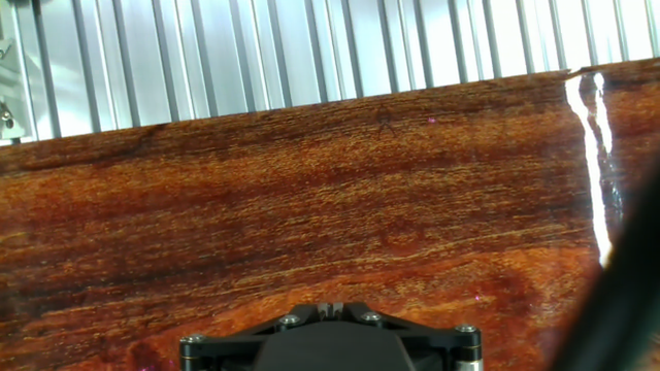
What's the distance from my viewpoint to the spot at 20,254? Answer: 47.9 cm
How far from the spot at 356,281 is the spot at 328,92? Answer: 21.3 cm
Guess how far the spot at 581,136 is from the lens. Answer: 54.5 cm
